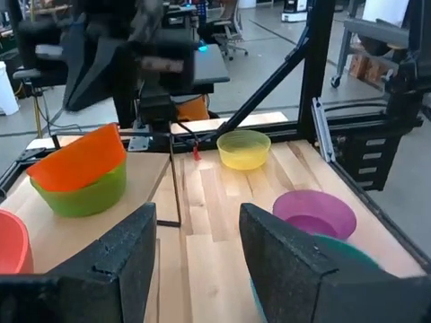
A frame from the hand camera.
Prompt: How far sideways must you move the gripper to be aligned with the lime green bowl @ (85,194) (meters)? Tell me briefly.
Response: For the lime green bowl @ (85,194): 0.109 m left.

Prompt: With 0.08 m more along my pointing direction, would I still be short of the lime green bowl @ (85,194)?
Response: Yes.

